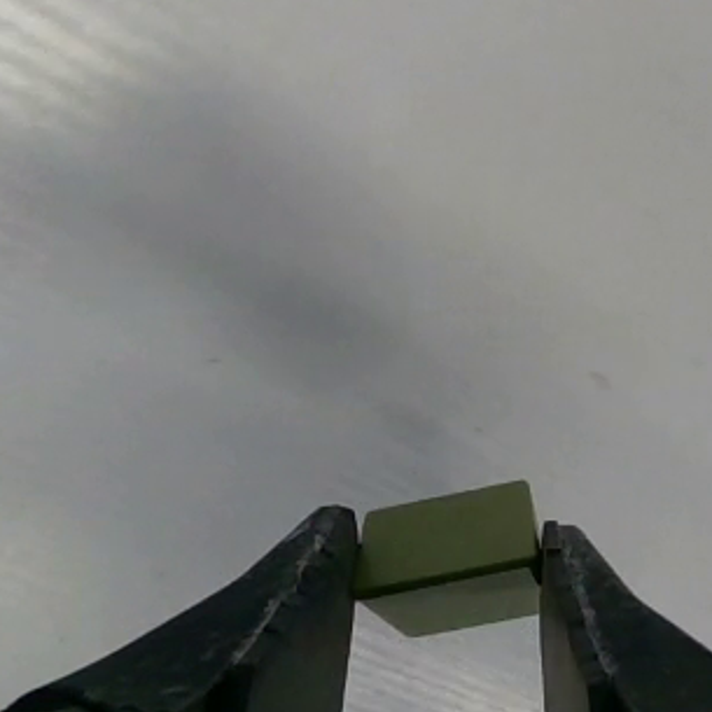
<question>What's your best estimate of how long the thin olive-green wooden square @ (x=470, y=533) is?</question>
<answer>2.8 cm.</answer>
<question>What's the camera depth reading for the thin olive-green wooden square @ (x=470, y=533)?</question>
<answer>14.5 cm.</answer>
